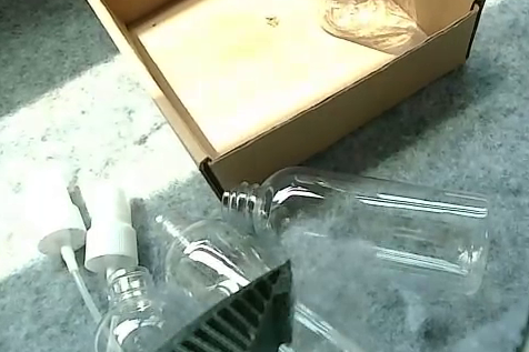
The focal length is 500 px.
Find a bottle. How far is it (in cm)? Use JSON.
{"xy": [410, 228], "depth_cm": 23.0}
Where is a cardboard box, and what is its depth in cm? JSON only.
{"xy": [257, 89], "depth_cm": 27.4}
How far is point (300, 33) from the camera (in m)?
0.287
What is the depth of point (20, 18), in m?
0.326
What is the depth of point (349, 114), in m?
0.238
